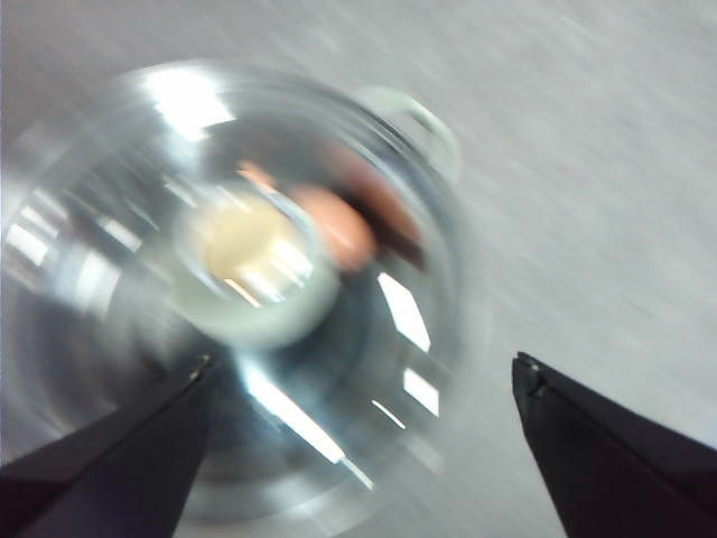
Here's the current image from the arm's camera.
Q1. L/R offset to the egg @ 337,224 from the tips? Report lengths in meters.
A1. 0.018 m to the left

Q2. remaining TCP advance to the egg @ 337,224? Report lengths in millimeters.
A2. 194 mm

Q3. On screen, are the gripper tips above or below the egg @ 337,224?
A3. below

